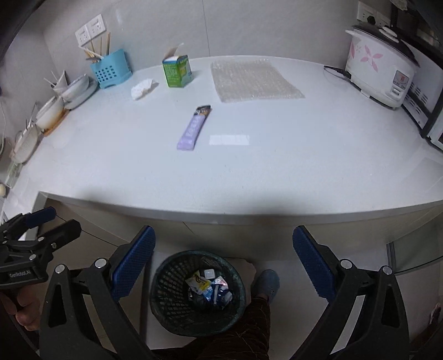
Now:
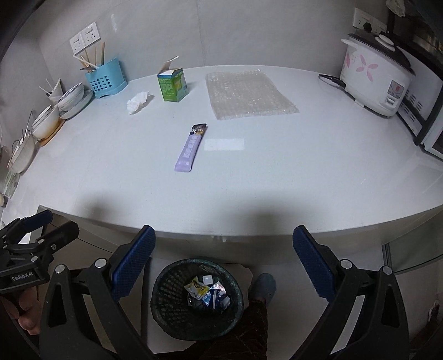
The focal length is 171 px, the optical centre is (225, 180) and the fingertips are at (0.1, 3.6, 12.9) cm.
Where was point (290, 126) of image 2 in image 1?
[296, 109]
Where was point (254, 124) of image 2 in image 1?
[259, 107]
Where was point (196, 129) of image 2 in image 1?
[200, 110]
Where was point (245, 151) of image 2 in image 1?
[250, 131]
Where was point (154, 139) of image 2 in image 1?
[158, 121]
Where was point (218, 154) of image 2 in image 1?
[222, 134]
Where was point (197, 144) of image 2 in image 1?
[201, 124]
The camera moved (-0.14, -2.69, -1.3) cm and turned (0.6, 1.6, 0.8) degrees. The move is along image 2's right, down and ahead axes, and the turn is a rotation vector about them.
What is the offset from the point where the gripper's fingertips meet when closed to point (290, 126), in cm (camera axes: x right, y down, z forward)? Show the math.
Same point in image 1: (296, 109)
Lens distortion: too large to triangulate
Depth ~ 29.8 cm
Right of the camera ~ 12.3 cm
Down from the camera ~ -10.4 cm
Offset = (right, down, depth) - fingertips = (12.3, -10.4, 29.8) - (0.1, 3.6, 12.9) = (12.2, -14.0, 16.9) cm
Would closing now pinch that exact spot? no
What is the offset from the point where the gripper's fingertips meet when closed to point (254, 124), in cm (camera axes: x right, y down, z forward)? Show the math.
Same point in image 1: (259, 107)
Lens distortion: too large to triangulate
Depth ~ 30.4 cm
Right of the camera ~ 5.3 cm
Down from the camera ~ -10.5 cm
Offset = (right, down, depth) - fingertips = (5.3, -10.5, 30.4) - (0.1, 3.6, 12.9) = (5.2, -14.1, 17.5) cm
Would closing now pinch that exact spot? no
